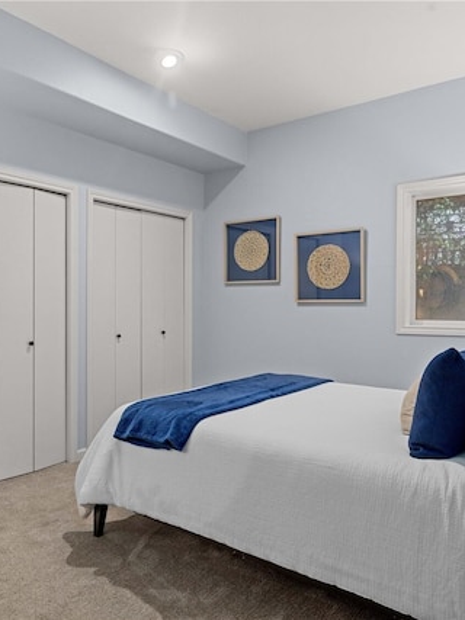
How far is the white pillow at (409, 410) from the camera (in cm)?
206.8
